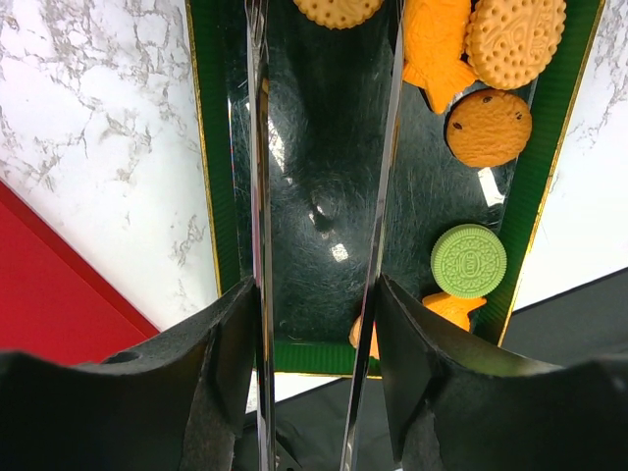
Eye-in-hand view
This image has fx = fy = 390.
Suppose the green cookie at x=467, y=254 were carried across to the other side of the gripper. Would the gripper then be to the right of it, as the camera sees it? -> yes
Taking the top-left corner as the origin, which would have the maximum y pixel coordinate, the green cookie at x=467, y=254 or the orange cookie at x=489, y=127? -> the green cookie
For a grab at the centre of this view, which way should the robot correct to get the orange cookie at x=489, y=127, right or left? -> right
